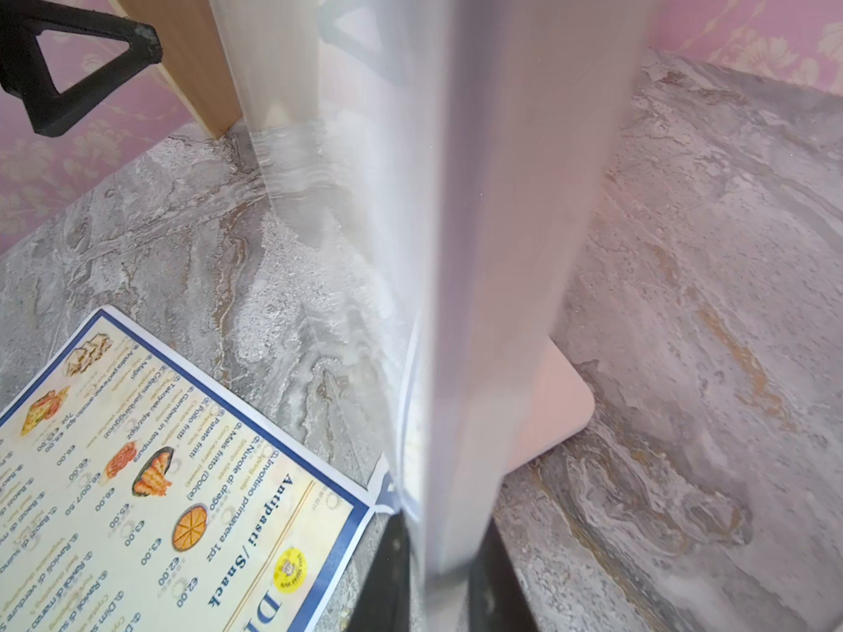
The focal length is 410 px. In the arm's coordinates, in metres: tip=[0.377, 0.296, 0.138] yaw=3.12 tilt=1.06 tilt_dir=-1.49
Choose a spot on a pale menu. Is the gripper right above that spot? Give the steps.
Pale menu: pixel (134, 528)
Going straight down, the gripper lands at: (437, 525)
Error right in the picture ~ -0.211 m
Error up in the picture ~ 0.014 m
Picture right, in the arm's axes = (cos(yaw), sin(yaw)) = (cos(3.12), sin(3.12)) = (-1.000, 0.022)
Picture up, in the arm's axes = (-sin(yaw), cos(yaw)) = (-0.022, -1.000)
Move = error right * picture right + error up * picture up = -0.211 * (-1.000, 0.022) + 0.014 * (-0.022, -1.000) = (0.211, -0.019) m
Goal = tip + move = (0.377, 0.296) + (0.211, -0.019) = (0.588, 0.277) m
Length of the move = sqrt(0.211**2 + (-0.019)**2) = 0.212 m
Lined up (within 0.02 m)? 0.212 >= 0.02, so no
